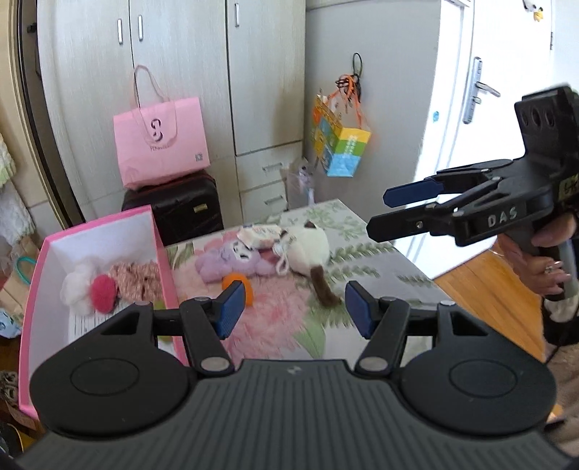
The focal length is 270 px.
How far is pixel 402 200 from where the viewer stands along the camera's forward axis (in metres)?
0.237

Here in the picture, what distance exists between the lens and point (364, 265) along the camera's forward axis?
1.439 feet

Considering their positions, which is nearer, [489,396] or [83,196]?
[489,396]

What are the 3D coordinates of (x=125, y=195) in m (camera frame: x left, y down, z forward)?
(0.625, -0.105, 0.873)

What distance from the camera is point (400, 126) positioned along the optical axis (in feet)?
2.359

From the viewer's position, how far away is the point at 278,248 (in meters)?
0.396

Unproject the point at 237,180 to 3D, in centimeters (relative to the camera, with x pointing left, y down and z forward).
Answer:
(24.7, -19.2, 119.7)

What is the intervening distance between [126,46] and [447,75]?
0.995m

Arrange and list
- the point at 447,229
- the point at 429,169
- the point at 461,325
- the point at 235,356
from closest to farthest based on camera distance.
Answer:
the point at 461,325 → the point at 447,229 → the point at 235,356 → the point at 429,169

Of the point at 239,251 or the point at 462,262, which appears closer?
the point at 239,251

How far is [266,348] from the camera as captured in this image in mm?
317

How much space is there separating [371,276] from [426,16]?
2.184 feet

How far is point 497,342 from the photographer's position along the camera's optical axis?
55 mm

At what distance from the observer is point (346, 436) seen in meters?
0.038

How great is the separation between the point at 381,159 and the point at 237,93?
0.604m

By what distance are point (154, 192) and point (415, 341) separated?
2.857 feet

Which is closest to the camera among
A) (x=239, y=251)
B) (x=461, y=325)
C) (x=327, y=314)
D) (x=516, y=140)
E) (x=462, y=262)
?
(x=461, y=325)

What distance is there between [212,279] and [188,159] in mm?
603

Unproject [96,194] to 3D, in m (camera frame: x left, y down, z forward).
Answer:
(0.767, -0.112, 0.852)

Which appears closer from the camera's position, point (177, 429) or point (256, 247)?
point (177, 429)

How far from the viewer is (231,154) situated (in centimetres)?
110.8

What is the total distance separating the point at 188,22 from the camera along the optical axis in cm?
69.9

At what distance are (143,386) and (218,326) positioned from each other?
0.178 feet
